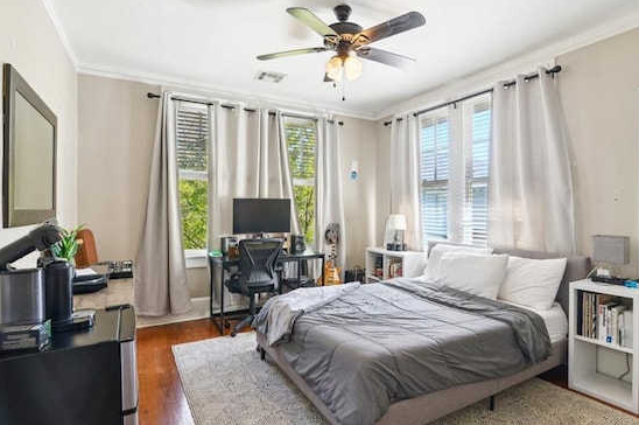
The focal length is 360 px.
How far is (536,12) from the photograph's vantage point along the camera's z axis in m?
2.52

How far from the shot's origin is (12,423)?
0.95 m

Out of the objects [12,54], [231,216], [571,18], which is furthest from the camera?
[231,216]

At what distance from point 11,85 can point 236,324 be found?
10.0 feet

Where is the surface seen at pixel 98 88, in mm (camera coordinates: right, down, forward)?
(-2258, -1276, 3791)

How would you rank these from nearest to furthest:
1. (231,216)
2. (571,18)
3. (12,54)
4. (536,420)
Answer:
(12,54) < (536,420) < (571,18) < (231,216)

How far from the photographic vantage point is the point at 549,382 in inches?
104

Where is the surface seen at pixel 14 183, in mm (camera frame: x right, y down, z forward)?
(-1409, -133, 1734)

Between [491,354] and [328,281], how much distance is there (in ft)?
9.15

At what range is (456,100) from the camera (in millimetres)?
3913

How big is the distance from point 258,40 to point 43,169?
1.84 meters

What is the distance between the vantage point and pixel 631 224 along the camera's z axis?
2.55 m

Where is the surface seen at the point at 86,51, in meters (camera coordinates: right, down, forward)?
(-2.12, -1.47, 3.38)

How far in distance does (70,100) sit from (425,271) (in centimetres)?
380

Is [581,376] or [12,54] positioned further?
[581,376]

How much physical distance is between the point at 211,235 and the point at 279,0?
105 inches

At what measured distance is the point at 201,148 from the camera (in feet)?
14.1

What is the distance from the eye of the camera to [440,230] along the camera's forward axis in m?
4.29

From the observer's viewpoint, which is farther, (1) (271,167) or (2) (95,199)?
(1) (271,167)

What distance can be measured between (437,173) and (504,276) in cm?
169

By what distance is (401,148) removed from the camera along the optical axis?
15.5 feet

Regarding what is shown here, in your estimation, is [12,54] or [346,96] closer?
[12,54]

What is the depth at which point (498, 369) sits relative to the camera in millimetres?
2161
